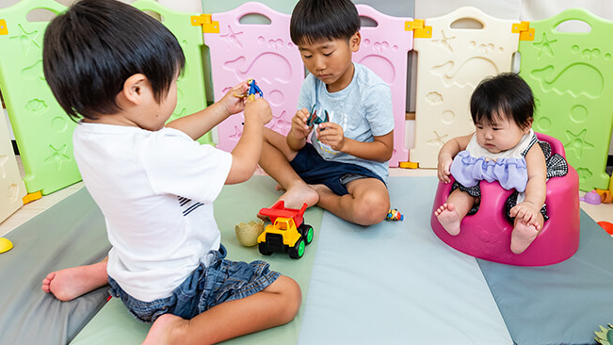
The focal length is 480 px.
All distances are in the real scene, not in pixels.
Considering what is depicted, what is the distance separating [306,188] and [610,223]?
101 centimetres

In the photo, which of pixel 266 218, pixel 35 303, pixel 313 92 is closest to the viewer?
pixel 35 303

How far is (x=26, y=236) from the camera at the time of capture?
155cm

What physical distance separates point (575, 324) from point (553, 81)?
1.15 m

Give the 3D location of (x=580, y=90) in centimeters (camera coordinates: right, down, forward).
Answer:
(106, -32, 178)

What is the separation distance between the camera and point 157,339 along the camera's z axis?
0.92m

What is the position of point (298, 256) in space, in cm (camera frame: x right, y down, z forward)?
(-2, 24, 133)

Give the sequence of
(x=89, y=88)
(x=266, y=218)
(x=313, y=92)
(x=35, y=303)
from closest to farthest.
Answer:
(x=89, y=88)
(x=35, y=303)
(x=266, y=218)
(x=313, y=92)

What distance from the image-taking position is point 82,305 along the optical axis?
1.18 meters

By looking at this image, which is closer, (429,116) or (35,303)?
(35,303)

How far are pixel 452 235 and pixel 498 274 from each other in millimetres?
176

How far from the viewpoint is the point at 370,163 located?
1.63 m

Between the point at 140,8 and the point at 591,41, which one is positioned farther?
the point at 140,8

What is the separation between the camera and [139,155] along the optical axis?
0.85 m

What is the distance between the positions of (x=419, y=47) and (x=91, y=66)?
147cm

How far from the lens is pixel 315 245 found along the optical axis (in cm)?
140

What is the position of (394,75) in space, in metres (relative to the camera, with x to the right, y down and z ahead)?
(0.38, -0.41, 2.02)

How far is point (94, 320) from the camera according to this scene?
1.13 m

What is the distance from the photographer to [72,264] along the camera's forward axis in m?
1.37

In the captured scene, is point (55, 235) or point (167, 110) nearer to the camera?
point (167, 110)

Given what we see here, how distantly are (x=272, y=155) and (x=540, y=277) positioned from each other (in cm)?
96

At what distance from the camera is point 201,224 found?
103 cm

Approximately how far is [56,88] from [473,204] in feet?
3.55
